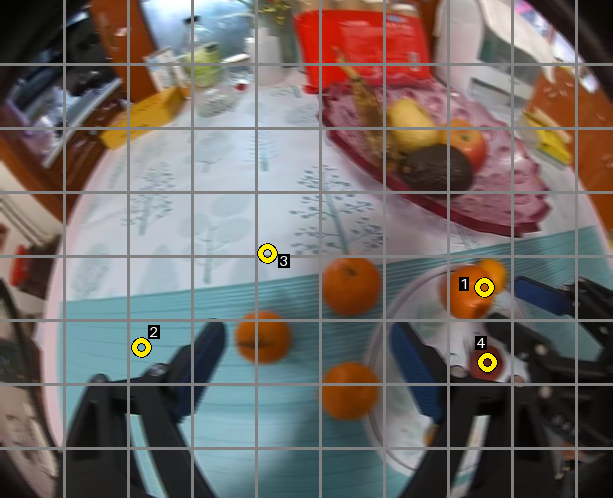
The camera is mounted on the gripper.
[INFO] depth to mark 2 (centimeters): 17.8
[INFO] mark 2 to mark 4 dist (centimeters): 30.6
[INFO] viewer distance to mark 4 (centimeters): 13.1
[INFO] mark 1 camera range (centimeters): 14.4
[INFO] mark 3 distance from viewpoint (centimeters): 21.1
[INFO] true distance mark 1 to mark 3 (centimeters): 18.9
